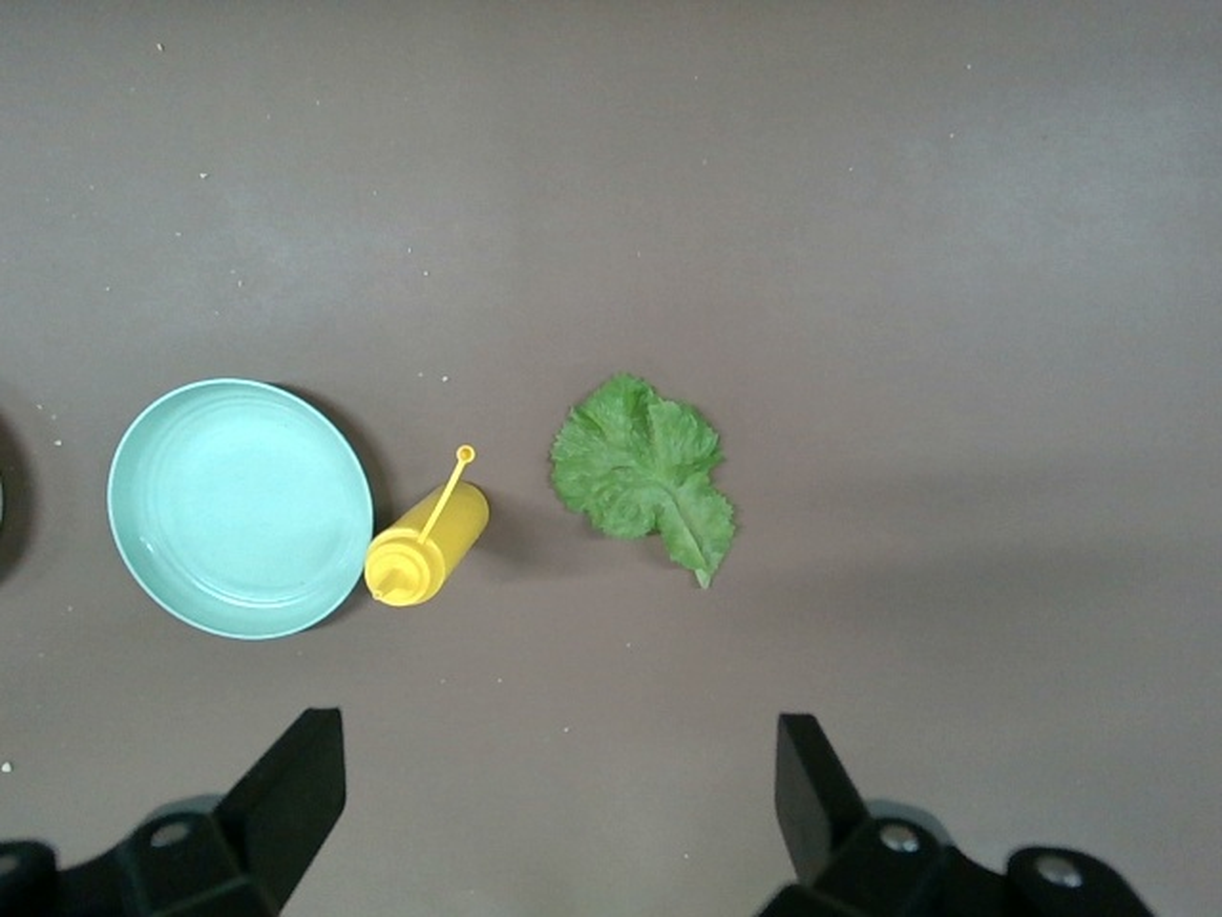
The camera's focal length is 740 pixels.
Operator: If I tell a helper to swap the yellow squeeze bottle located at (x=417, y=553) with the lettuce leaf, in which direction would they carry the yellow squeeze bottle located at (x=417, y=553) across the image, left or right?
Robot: Right.
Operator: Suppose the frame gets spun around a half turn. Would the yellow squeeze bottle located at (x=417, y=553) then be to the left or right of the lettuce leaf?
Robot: Right.
